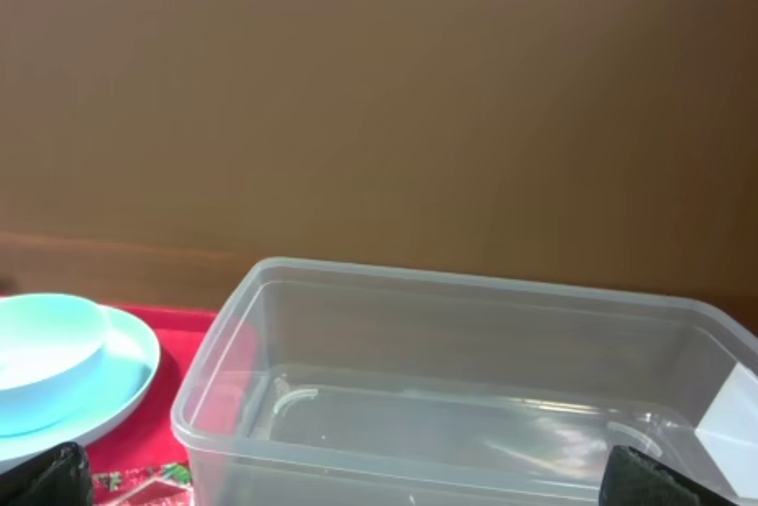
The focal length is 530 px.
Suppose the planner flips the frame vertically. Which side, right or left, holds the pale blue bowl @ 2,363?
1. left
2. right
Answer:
1.
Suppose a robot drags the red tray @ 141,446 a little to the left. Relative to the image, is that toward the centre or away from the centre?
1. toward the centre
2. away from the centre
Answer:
2.
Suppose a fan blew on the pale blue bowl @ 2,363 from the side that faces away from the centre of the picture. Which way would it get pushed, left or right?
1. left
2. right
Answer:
2.
